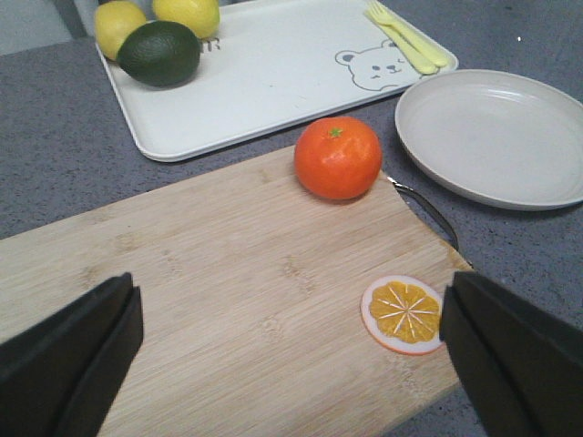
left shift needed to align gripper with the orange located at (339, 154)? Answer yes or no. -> No.
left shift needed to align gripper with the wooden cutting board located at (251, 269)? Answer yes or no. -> Yes.
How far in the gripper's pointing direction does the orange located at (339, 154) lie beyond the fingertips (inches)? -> The orange located at (339, 154): 9.2 in.
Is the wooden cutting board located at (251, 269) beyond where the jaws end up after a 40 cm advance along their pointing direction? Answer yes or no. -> No.
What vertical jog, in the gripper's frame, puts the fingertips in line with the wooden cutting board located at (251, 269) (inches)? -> It's 3.5 in down in the gripper's frame.
